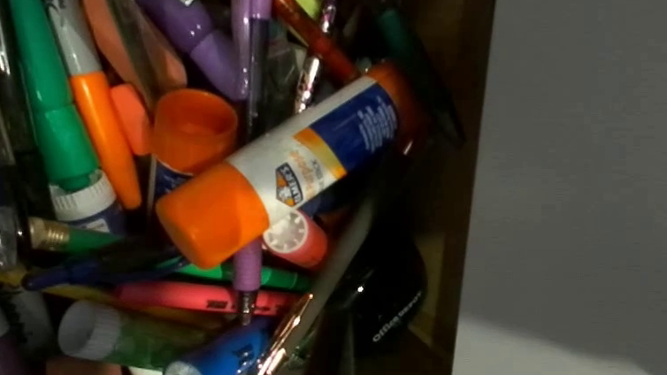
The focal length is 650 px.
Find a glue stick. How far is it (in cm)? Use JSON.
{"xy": [248, 192], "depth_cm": 20.7}
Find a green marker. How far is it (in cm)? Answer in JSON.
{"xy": [59, 130], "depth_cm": 21.8}
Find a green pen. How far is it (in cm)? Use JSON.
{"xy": [64, 239], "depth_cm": 21.4}
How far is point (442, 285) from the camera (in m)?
0.285
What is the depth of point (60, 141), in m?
0.219
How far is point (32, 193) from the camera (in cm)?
21.2
